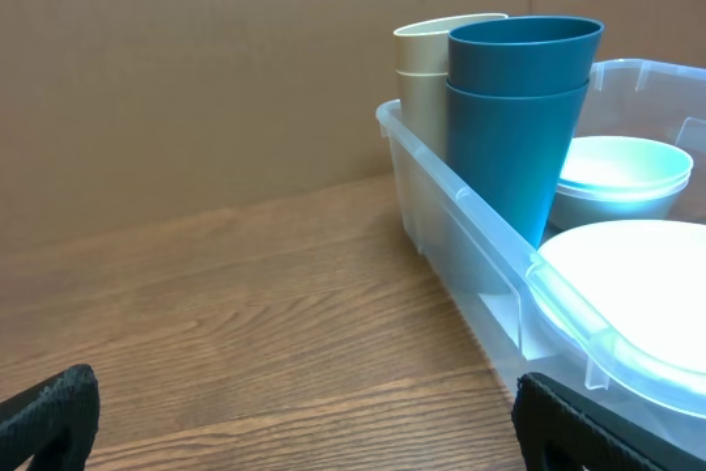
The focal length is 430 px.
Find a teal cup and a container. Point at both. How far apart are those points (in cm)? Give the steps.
Teal cup: at (518, 106), depth ≈ 25.5 cm
Container: at (464, 229), depth ≈ 24.7 cm
Difference in the image plane ≈ 8.2 cm
Depth difference = 25.5 - 24.7 = 0.8 cm
Distance = √(difference in the image plane² + depth difference²) = √(8.2² + 0.8²) = 8.2 cm
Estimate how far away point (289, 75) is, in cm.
54.1
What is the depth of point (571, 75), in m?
0.243
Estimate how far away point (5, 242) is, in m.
0.608
